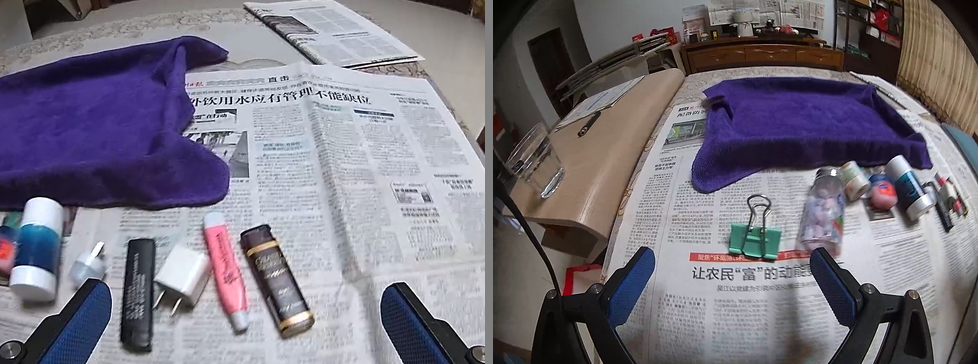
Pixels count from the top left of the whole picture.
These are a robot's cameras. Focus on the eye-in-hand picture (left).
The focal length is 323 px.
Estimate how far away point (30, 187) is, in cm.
23.4
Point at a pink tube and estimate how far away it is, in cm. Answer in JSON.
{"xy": [224, 268], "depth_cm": 20.8}
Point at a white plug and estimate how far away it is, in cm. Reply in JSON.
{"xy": [182, 274], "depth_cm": 19.2}
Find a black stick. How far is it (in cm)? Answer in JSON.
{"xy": [139, 292], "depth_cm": 19.7}
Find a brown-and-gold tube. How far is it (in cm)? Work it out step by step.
Pixel: (277, 279)
Edges: (259, 288), (292, 272)
Size in pixels = sqrt((292 - 259)^2 + (288 - 272)^2) = 37 px
True size: about 2.4 cm
Distance = focal length * true size / size in pixels = 323 * 2.4 / 37 = 21.0 cm
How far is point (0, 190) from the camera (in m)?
0.233
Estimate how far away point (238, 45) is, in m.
0.427
